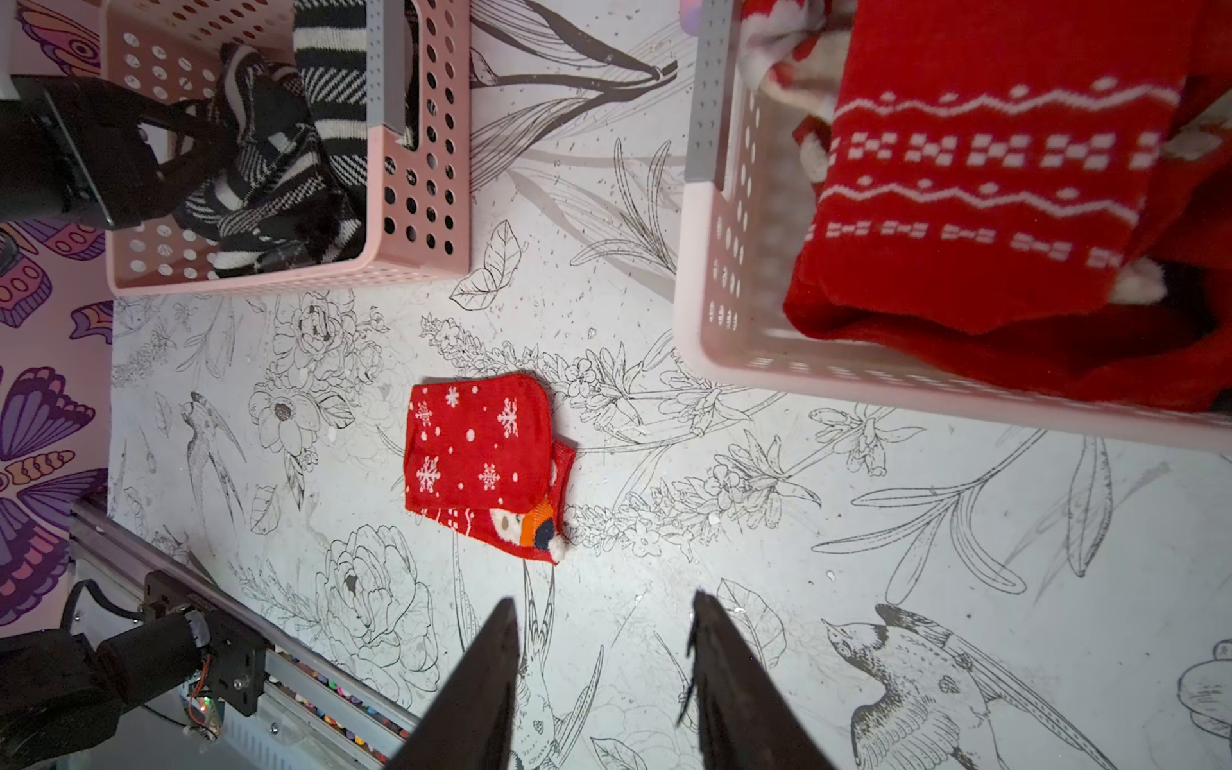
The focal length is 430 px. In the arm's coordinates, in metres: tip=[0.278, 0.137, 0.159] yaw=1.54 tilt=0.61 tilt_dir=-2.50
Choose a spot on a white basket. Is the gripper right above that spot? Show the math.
White basket: at (763, 226)
Spot straight below the gripper: (720, 479)
Error right in the image ≈ 0.022 m
Error up in the image ≈ 0.123 m
Image right, in the arm's axes = (cos(yaw), sin(yaw)) = (cos(1.54), sin(1.54)) = (0.031, 1.000)
Image up, in the arm's axes = (-sin(yaw), cos(yaw)) = (-1.000, 0.031)
Move = error right × image right + error up × image up = 0.022 × (0.031, 1.000) + 0.123 × (-1.000, 0.031) = (-0.122, 0.026) m
Target = tip + move = (0.278, 0.137) + (-0.122, 0.026) = (0.156, 0.163) m
Length of the move = √((-0.122)² + 0.026²) = 0.125 m
Lined up (within 0.02 m)? 0.125 ≥ 0.02, so no
